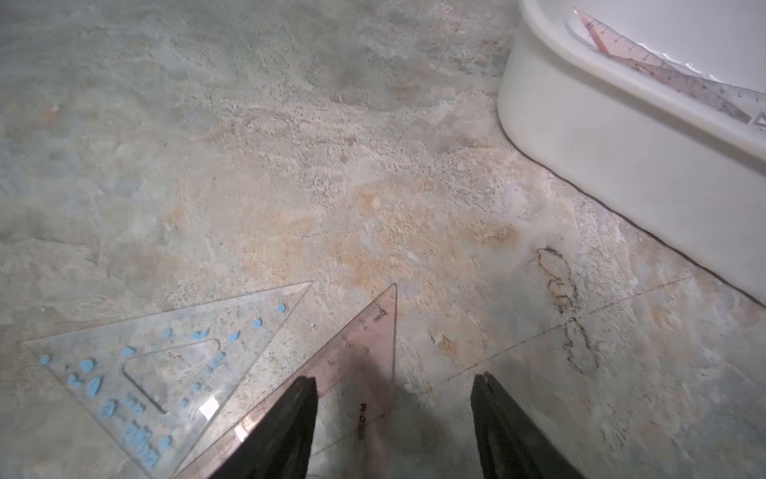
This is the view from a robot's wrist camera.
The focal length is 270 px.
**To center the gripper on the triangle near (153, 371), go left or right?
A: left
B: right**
A

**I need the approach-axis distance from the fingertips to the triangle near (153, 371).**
17 mm.

